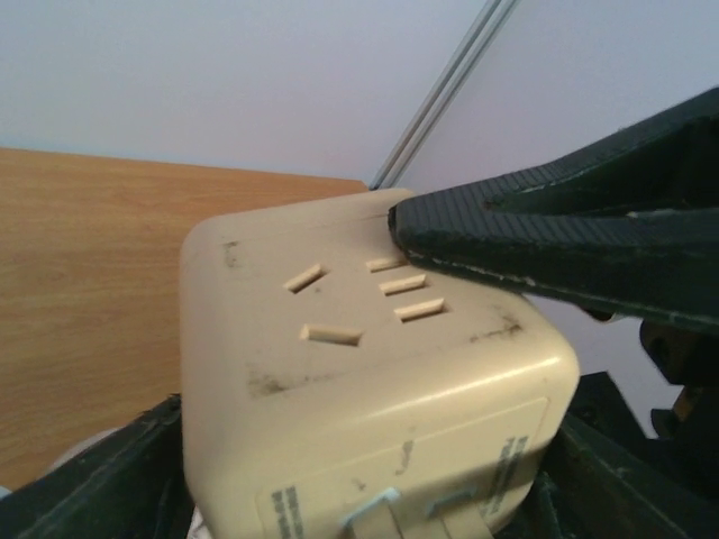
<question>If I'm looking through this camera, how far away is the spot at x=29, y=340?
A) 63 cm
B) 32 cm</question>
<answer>B)</answer>
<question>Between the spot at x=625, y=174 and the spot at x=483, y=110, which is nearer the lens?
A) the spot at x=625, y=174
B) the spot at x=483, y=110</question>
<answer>A)</answer>
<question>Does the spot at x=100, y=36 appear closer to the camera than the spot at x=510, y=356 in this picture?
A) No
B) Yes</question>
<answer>A)</answer>
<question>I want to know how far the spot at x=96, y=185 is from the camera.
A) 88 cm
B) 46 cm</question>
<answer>B)</answer>
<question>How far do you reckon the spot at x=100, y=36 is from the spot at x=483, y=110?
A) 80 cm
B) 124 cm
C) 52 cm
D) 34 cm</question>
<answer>C)</answer>
